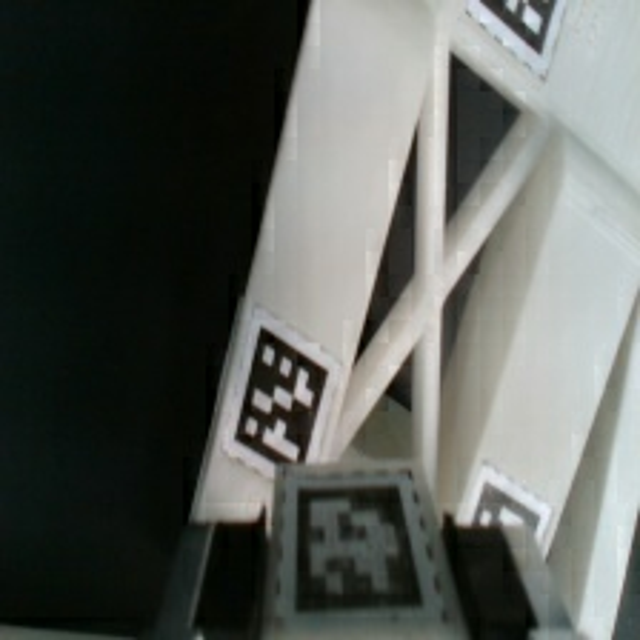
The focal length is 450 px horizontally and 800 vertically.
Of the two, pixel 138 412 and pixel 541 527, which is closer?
pixel 541 527

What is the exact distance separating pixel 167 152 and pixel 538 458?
0.540ft

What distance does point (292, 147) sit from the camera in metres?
0.108

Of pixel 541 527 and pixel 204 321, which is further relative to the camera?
pixel 204 321

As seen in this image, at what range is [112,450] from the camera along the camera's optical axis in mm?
224

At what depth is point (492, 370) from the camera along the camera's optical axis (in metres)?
0.128

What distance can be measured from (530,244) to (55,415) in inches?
8.38

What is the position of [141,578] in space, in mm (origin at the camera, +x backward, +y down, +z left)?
(-237, 78, 96)

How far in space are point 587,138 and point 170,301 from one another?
173mm

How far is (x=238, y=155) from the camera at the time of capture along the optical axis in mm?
207

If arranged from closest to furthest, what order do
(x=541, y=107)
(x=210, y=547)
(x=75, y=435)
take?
(x=210, y=547) → (x=541, y=107) → (x=75, y=435)

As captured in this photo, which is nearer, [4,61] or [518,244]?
[518,244]

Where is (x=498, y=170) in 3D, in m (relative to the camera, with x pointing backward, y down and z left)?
(-0.131, -0.024, -0.050)

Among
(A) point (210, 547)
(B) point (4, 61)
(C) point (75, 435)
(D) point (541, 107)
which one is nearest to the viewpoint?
(A) point (210, 547)

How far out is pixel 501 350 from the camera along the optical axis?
0.126 m

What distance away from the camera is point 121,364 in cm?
21.8

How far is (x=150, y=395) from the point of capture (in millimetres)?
221

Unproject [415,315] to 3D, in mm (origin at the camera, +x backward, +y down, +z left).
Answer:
(-127, 0, -26)

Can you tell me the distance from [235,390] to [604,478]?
0.656 ft

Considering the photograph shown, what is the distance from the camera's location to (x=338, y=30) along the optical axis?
0.347 ft

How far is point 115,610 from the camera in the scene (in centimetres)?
23.9

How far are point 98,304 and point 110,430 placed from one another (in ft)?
0.119

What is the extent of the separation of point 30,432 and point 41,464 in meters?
0.010
